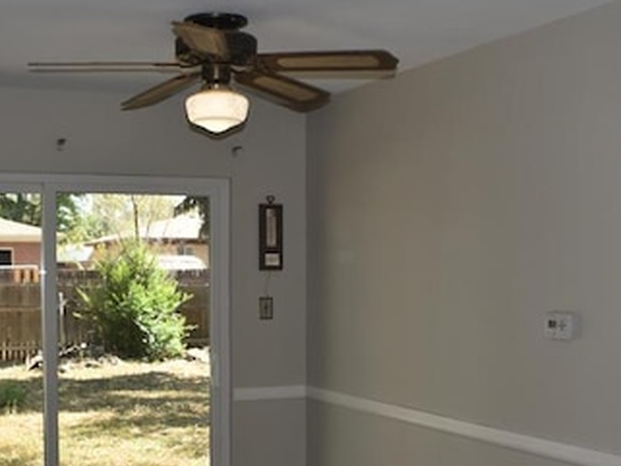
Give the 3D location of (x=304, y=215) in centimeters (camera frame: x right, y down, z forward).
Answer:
(-4, -10, 562)

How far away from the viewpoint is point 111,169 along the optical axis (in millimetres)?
5200

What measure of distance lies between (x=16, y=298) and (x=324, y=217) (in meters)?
1.72

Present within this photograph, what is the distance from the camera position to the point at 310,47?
14.1ft

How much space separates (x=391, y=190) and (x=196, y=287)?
4.13 ft

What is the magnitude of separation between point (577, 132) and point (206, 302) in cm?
240

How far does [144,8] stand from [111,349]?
85.6 inches

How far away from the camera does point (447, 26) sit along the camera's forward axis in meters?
3.94

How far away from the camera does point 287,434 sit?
5.52m

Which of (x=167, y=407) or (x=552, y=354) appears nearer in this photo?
(x=552, y=354)

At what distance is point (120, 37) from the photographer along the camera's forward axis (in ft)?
13.1

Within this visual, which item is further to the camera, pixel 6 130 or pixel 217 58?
pixel 6 130

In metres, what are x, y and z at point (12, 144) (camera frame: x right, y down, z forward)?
(-1.54, -0.46, 4.99)

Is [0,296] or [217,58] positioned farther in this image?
[0,296]

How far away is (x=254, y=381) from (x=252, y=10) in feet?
7.96

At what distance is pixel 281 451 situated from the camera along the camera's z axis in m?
5.49

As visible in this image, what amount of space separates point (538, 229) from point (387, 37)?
99 cm

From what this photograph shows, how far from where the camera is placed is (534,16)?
3808 mm

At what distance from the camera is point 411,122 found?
15.5 ft

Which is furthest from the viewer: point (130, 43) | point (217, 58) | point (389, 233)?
point (389, 233)

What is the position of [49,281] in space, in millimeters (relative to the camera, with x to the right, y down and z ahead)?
(-1375, 252, 5056)

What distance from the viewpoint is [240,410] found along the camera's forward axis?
17.7 ft

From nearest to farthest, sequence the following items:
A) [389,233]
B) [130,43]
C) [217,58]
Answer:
[217,58], [130,43], [389,233]
